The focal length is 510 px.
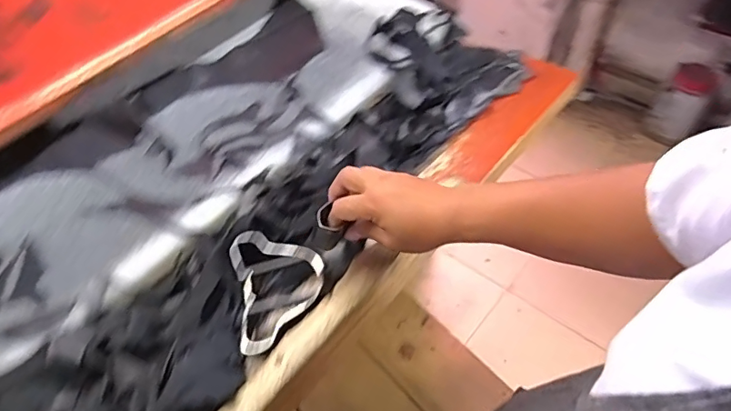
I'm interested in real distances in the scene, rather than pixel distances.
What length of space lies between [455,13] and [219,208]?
1962mm

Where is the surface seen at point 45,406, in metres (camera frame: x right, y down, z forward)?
(-0.312, 0.197, 0.502)

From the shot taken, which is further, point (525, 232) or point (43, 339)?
point (43, 339)

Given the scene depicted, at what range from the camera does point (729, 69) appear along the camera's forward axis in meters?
1.82

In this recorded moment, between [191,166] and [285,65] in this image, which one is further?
[285,65]

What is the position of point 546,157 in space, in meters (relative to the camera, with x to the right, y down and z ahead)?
(0.741, -0.195, 2.103)

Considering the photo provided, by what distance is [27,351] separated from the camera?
0.53 metres

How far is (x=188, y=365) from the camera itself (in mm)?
491

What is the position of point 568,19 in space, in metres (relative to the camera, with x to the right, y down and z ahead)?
(0.841, -0.770, 2.131)

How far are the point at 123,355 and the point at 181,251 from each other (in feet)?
0.45

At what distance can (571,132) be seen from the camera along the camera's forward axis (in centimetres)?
215.3

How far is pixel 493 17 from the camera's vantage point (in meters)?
2.24

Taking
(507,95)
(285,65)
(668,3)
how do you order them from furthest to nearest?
1. (668,3)
2. (285,65)
3. (507,95)

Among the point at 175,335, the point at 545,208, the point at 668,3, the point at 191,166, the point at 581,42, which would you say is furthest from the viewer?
the point at 581,42

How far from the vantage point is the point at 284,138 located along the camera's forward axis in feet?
2.29

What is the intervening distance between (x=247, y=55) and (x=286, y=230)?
0.38 metres

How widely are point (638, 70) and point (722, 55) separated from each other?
29.8cm

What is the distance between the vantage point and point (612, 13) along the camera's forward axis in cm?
203.8

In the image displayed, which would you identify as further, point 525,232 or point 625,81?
point 625,81

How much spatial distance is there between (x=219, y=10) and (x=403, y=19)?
29.3cm

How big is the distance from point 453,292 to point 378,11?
1031 mm

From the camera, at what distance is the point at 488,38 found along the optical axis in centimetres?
234.7

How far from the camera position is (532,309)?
1621mm
